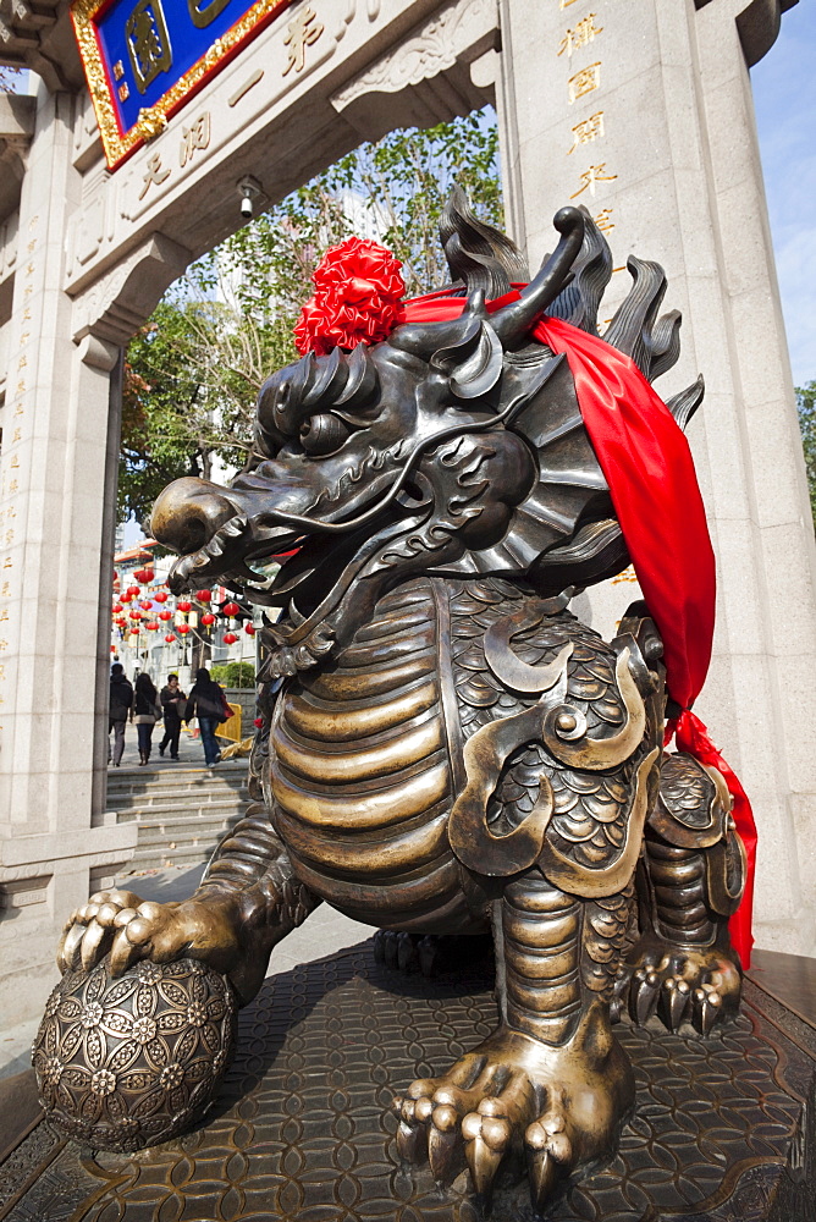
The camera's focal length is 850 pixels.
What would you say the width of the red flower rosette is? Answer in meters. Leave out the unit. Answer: 0.23
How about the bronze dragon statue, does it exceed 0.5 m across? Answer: Yes.
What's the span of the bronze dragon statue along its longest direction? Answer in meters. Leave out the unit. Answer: 1.66
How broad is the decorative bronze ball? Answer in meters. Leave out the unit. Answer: 0.32
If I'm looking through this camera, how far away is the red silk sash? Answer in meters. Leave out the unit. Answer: 1.49
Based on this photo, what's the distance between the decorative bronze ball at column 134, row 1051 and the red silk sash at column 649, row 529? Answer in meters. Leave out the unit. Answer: 1.16
